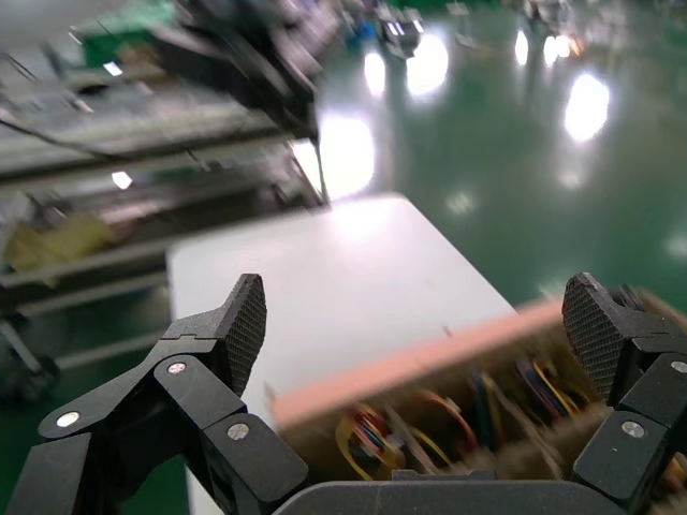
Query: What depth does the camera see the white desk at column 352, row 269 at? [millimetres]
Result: 940
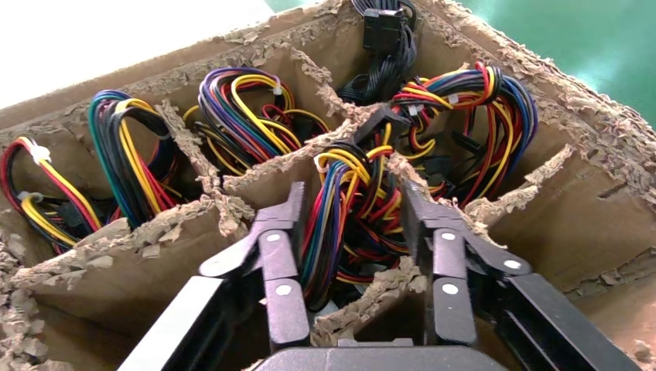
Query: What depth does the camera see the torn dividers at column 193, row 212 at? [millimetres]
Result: 160
